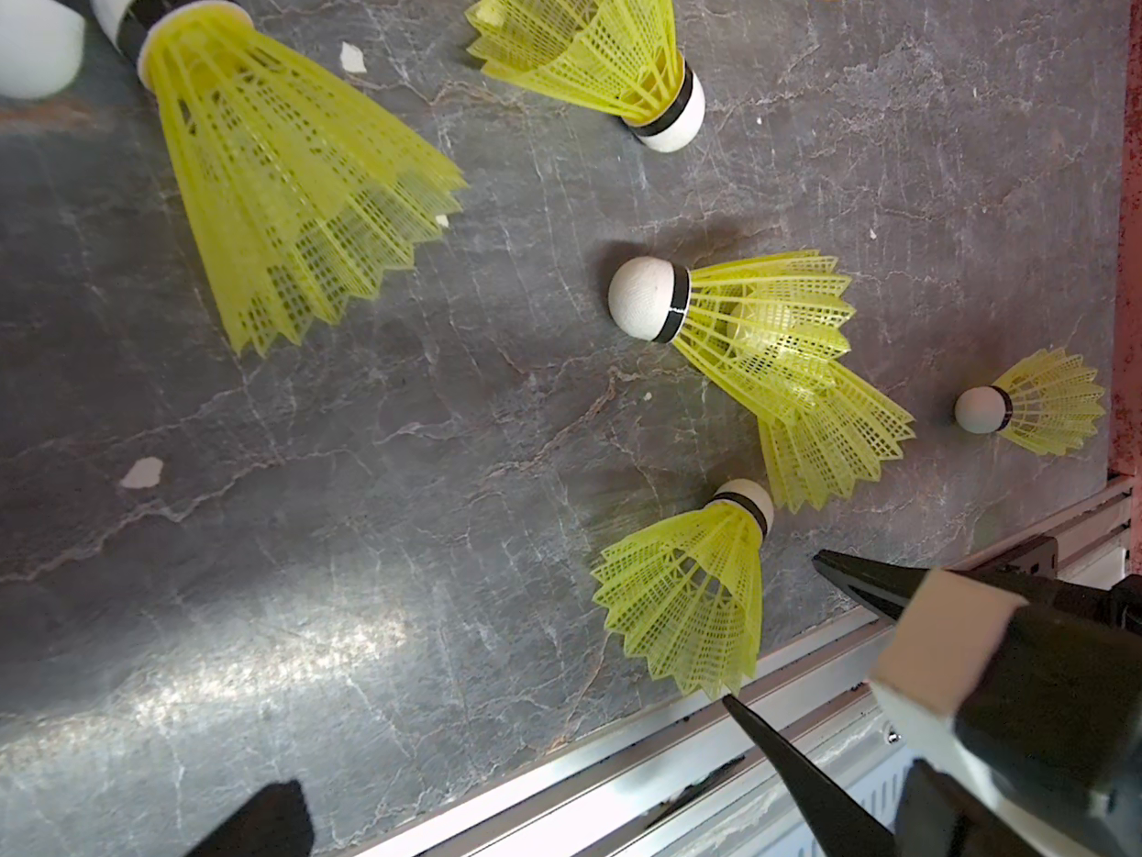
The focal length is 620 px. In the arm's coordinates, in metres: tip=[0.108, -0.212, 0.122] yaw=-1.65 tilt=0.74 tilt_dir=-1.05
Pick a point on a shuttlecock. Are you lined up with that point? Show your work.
Shuttlecock: pixel (586, 55)
Where the gripper would land if lowered straight down: (378, 613)
Gap right in the image: about 0.046 m
Gap up in the image: about 0.145 m
Image right, in the arm's axes = (cos(yaw), sin(yaw)) = (cos(-1.65), sin(-1.65)) = (-0.079, -0.997)
Image up, in the arm's axes = (-sin(yaw), cos(yaw)) = (0.997, -0.079)
Move = gap right * image right + gap up * image up = 0.046 * (-0.079, -0.997) + 0.145 * (0.997, -0.079) = (0.141, -0.057) m
Goal = tip + move = (0.108, -0.212) + (0.141, -0.057) = (0.249, -0.269) m
Distance to move = sqrt(0.141^2 + (-0.057)^2) = 0.152 m
Lined up (within 0.02 m)? 0.152 >= 0.02, so no
